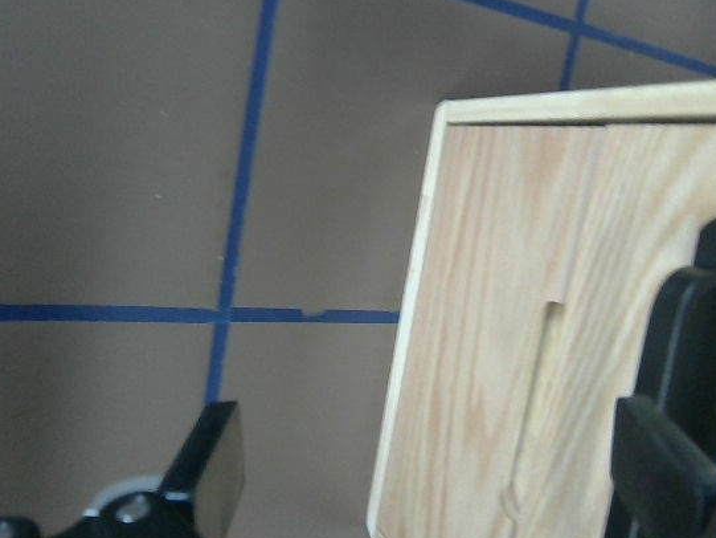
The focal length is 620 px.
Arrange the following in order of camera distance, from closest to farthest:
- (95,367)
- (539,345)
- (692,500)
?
(692,500)
(539,345)
(95,367)

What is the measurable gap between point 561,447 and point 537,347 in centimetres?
5.2

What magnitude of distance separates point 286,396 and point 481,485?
14.9 centimetres

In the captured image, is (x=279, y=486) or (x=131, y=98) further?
(x=279, y=486)

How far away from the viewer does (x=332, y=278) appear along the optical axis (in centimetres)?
43.0

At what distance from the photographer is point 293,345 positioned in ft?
1.409

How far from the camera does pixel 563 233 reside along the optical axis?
0.311 metres

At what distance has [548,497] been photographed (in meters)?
0.302

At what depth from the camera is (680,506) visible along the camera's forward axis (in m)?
0.110

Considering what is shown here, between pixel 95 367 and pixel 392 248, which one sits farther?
pixel 392 248

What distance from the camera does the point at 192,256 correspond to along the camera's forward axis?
38.8cm

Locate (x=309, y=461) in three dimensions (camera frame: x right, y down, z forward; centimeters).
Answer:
(-3.6, 14.1, 45.5)

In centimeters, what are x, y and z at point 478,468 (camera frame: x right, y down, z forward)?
(7.1, 11.7, 36.1)

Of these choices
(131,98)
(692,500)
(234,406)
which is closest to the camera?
(692,500)

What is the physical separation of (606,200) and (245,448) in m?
0.289

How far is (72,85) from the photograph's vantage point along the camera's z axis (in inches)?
13.49

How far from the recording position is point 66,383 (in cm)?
37.5

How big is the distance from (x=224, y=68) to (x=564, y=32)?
0.859 ft

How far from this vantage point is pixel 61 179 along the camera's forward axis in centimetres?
35.0

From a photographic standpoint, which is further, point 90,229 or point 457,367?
point 457,367

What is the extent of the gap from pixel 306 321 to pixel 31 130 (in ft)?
0.656

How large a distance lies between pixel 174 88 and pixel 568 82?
0.976 ft

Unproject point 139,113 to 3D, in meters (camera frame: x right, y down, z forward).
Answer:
(-0.125, -0.089, 0.359)
